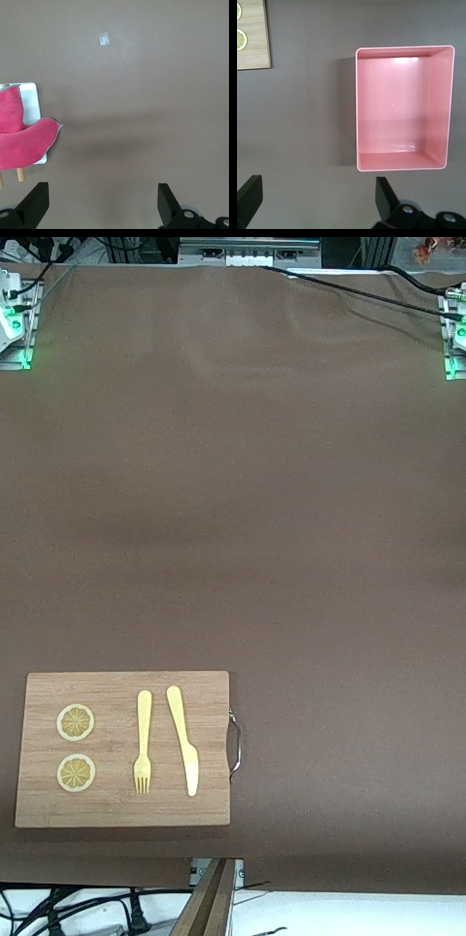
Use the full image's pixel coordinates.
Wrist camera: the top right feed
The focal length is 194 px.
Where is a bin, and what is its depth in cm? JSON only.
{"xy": [436, 104], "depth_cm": 54.9}
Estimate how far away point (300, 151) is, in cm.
62.1
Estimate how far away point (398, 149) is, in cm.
61.9
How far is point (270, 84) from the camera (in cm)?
58.6
